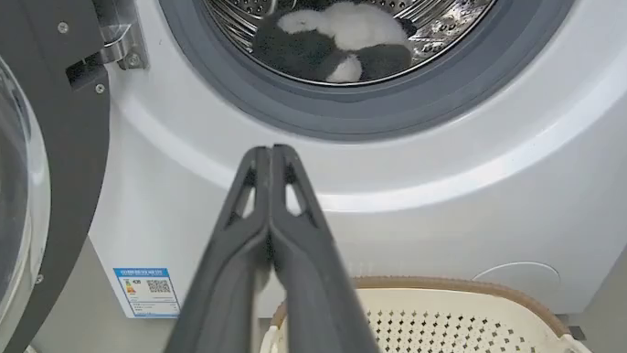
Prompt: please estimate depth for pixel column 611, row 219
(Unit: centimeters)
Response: 50.4 cm.

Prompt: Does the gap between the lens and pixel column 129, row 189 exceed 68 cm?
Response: Nope.

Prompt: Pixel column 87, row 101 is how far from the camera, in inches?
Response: 12.5 in.

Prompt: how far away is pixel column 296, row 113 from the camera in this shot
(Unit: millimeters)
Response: 427 mm.

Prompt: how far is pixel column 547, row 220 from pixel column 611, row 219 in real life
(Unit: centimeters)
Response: 6.8 cm.

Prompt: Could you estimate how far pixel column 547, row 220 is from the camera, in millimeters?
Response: 501 mm.

